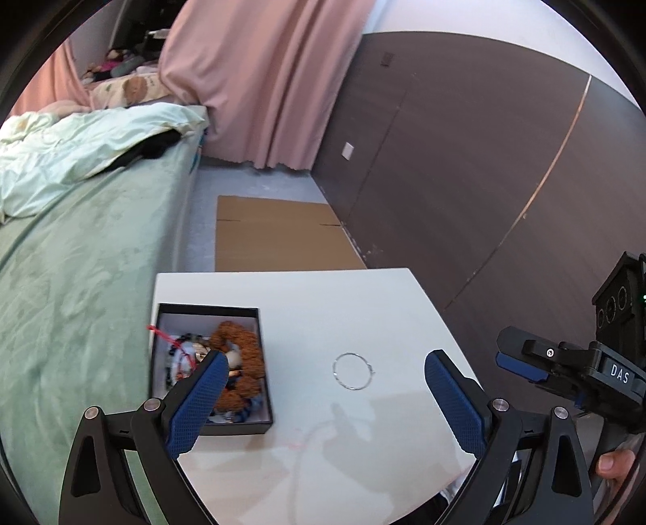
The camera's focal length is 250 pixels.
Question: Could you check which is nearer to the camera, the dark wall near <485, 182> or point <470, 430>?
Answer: Point <470, 430>.

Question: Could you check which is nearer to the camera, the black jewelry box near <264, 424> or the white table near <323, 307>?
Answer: The black jewelry box.

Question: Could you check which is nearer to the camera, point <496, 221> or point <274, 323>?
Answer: Point <274, 323>.

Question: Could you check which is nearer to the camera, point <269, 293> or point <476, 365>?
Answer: Point <269, 293>.

